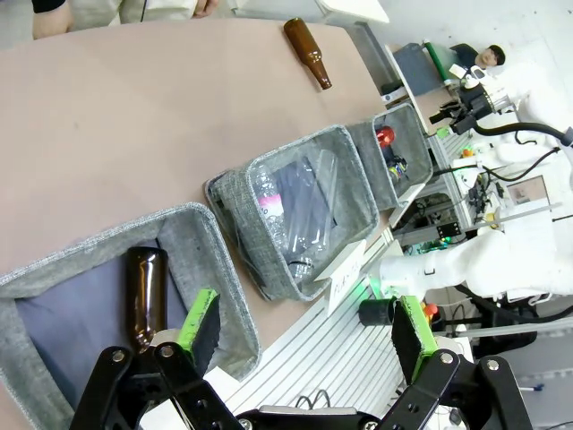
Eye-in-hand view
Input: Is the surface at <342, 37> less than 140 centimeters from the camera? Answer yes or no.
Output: Yes
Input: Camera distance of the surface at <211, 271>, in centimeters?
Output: 39.9 centimeters
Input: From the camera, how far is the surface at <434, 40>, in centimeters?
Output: 269.6 centimeters
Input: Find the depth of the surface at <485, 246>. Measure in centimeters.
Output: 75.2 centimeters
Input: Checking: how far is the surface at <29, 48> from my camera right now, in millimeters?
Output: 323 millimeters
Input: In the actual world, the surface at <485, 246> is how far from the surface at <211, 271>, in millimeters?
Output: 718 millimeters
